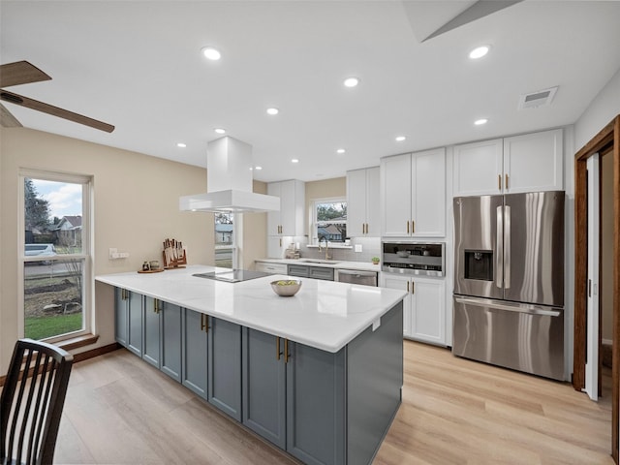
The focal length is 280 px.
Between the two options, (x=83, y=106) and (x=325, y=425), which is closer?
(x=325, y=425)

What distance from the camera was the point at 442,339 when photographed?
10.9 ft

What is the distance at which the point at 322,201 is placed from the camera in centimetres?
530

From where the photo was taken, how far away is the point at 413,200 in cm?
351

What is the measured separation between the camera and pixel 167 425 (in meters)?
2.04

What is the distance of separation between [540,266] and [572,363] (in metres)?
0.96

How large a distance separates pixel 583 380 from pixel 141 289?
4.08m

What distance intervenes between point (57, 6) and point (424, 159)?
335cm

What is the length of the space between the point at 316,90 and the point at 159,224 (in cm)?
286

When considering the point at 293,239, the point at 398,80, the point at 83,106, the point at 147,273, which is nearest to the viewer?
the point at 398,80

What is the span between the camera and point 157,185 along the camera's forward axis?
3.70 m

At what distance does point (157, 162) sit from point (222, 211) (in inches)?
51.8

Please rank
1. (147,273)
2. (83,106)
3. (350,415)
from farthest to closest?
(147,273) → (83,106) → (350,415)

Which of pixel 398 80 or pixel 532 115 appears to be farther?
pixel 532 115

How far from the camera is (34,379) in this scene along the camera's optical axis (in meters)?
1.10

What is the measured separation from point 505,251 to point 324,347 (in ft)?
8.25

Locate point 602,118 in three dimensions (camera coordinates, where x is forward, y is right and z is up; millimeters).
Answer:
(2004, 2127, 829)

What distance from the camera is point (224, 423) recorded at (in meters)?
2.06

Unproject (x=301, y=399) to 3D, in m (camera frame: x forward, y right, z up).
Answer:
(1.57, -0.05, -0.95)

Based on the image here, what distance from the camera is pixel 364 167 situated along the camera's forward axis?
4.25 m

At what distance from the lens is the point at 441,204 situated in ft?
10.9

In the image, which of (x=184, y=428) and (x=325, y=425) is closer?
(x=325, y=425)

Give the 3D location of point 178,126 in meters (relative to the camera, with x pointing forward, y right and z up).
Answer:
(2.64, -1.26, 1.02)
